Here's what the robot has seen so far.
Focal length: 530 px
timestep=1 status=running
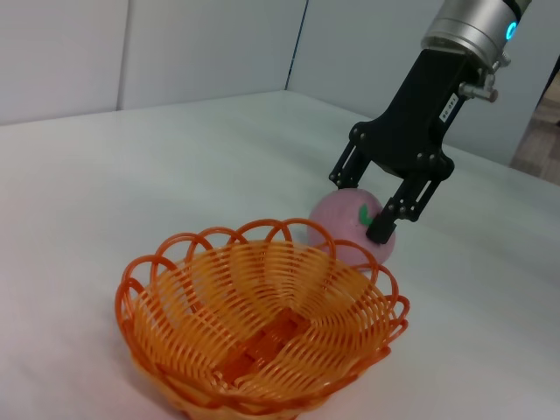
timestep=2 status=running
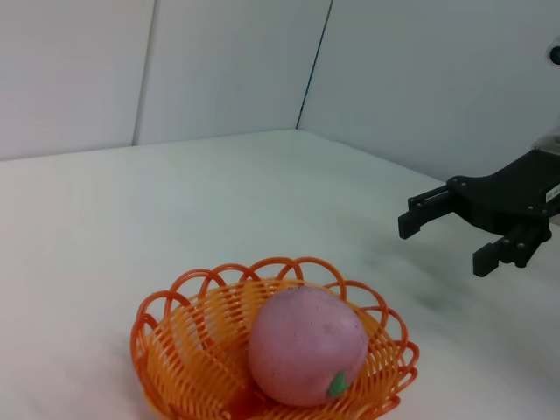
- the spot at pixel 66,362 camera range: 27.8cm
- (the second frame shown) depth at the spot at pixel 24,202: 41.9cm
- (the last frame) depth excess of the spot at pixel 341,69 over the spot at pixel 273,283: 52.6cm
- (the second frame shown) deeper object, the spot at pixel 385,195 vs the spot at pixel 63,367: the spot at pixel 385,195
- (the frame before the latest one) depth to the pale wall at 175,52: 61.1cm
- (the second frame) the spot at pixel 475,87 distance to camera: 76.9cm
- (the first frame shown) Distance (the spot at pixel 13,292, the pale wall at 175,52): 39.0cm
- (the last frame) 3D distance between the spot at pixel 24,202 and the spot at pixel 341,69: 57.1cm
